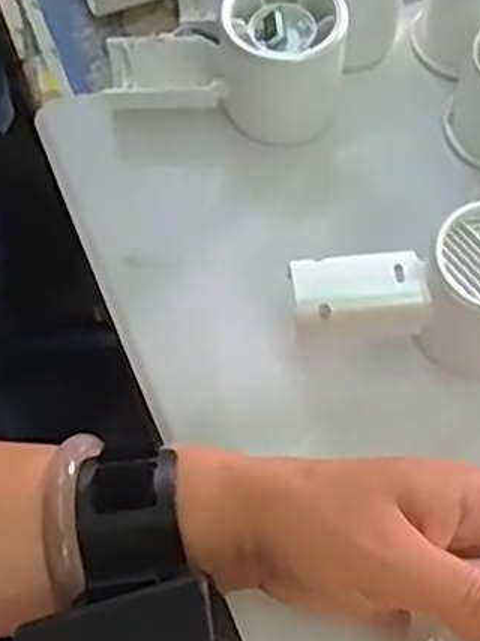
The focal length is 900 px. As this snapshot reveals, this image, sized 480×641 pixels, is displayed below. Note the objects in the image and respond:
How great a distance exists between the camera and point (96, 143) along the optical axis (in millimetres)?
456

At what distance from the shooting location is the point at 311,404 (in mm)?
388

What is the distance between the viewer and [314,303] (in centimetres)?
36.4

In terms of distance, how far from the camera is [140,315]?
40.5 cm

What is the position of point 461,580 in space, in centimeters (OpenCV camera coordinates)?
(7.0, 8.2, 27.5)

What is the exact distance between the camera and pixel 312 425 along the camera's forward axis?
0.385 metres

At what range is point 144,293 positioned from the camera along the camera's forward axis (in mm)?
412

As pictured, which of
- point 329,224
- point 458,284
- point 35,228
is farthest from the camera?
point 35,228

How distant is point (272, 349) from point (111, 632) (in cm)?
14.8

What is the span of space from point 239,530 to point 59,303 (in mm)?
502

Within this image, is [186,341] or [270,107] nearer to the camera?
[186,341]

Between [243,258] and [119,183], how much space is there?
0.076 m

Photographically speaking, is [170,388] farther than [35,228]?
No

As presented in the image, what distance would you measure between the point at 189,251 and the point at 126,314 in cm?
4.3

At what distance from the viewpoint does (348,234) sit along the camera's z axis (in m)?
0.426

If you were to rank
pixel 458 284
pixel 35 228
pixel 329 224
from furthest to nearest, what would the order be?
pixel 35 228 → pixel 329 224 → pixel 458 284

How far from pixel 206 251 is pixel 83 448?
121 mm

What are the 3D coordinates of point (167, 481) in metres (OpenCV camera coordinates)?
(-0.026, 0.057, 0.318)

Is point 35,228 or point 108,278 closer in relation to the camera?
point 108,278

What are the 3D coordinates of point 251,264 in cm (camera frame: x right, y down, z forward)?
(0.5, -2.5, 41.6)

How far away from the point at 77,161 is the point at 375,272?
169mm

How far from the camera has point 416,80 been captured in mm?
464

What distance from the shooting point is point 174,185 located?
1.459 feet
